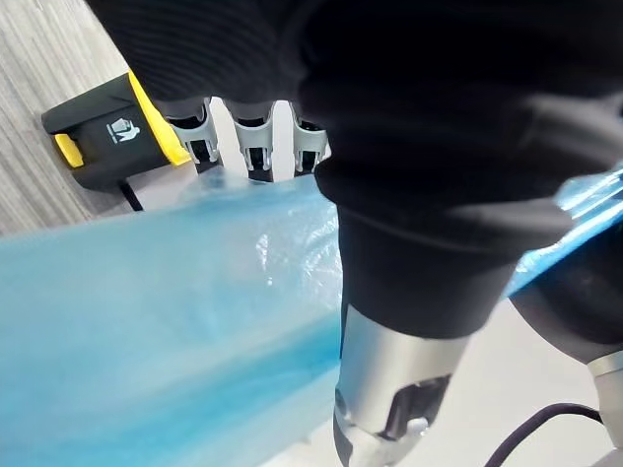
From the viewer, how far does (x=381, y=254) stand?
64mm

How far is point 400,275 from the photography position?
63 millimetres

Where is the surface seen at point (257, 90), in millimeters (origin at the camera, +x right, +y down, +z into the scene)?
(-12, -33, 71)

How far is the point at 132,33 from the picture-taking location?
2.61 inches

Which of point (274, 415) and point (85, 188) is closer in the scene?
point (274, 415)

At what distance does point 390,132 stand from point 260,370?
96 mm

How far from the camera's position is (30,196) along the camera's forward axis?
0.918 m

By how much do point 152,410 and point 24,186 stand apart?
1.156 meters

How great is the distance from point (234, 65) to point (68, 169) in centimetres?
136.1

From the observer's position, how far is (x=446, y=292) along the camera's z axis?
0.063m

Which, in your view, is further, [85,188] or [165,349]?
[85,188]

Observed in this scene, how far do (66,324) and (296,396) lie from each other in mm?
122

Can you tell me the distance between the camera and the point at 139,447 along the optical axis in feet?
0.306

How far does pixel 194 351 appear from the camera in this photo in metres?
0.108

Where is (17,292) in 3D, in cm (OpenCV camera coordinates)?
(-14.2, 2.8, 14.6)

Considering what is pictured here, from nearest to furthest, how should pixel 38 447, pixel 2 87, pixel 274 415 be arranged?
1. pixel 38 447
2. pixel 274 415
3. pixel 2 87

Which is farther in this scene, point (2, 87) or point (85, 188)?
point (85, 188)

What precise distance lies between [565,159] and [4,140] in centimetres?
128.4

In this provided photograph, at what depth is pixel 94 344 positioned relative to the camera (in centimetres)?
14.8

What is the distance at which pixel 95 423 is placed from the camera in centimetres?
10.2

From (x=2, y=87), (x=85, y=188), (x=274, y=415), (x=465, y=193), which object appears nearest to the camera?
(x=465, y=193)

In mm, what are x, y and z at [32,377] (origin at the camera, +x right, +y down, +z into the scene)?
(-126, 65, 135)

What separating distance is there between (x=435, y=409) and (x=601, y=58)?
8.9cm
